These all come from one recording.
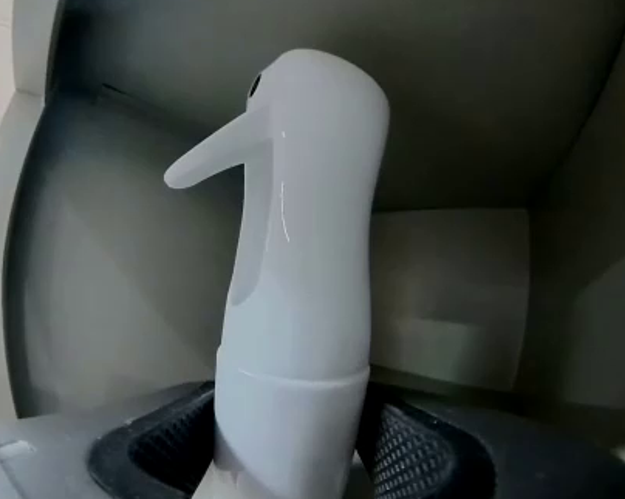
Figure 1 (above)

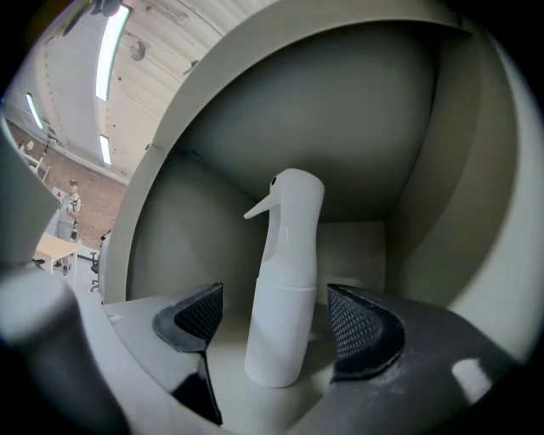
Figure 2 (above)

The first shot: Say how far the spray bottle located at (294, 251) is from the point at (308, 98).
Approximately 0.048m.
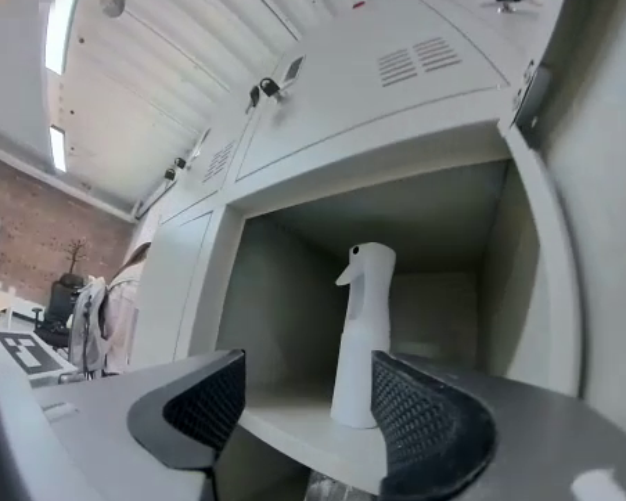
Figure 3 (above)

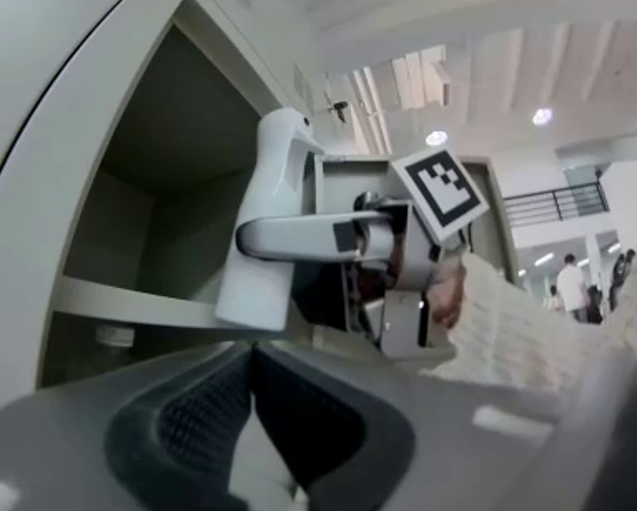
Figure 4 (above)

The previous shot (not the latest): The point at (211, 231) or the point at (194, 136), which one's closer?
The point at (211, 231).
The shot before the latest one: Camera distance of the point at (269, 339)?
Approximately 0.279m.
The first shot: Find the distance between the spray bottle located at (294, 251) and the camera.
Approximately 0.062m.
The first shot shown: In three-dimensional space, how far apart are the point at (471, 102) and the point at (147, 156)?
Approximately 0.217m.
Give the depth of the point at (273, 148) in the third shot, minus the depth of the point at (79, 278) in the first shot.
0.087m.
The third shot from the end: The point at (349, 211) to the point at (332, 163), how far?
Approximately 0.165m.
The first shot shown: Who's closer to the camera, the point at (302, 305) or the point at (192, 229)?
The point at (302, 305).
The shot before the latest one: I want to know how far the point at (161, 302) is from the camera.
Approximately 0.246m.
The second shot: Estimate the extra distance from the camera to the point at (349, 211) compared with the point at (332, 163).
Approximately 0.123m.
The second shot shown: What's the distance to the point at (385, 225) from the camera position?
Approximately 0.258m.
